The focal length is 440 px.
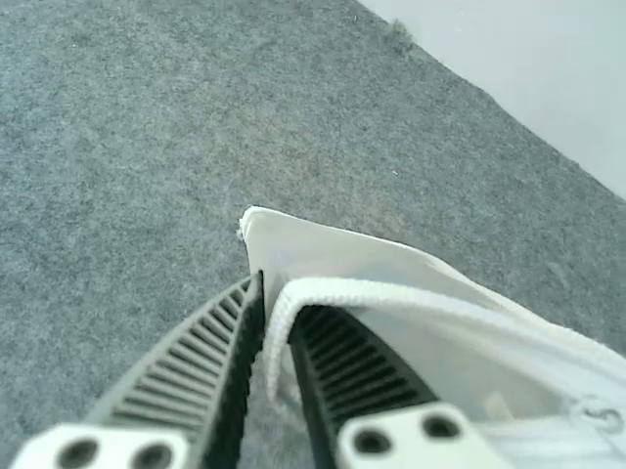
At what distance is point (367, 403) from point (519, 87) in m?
0.406

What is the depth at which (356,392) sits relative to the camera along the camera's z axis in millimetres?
90

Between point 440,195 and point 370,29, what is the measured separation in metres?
0.175

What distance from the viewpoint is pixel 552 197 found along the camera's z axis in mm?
385

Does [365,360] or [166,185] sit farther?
[166,185]

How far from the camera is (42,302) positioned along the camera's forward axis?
24.7cm

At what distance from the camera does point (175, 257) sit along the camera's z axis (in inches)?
10.82

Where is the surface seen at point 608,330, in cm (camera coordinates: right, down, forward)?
(22.7, 7.1, 33.9)

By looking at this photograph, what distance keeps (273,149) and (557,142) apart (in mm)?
276

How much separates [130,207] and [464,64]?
0.333 meters

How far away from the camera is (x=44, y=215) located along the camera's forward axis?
0.267m

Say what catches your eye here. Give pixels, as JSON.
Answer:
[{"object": "white pouch", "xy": [391, 283]}]

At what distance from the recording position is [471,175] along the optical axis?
0.372 meters

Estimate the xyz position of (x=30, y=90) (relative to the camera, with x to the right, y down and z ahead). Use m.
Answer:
(-0.190, -0.100, 0.299)

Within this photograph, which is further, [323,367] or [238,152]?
[238,152]

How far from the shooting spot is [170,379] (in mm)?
90

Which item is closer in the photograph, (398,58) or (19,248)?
(19,248)

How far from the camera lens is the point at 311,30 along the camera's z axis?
15.45 inches
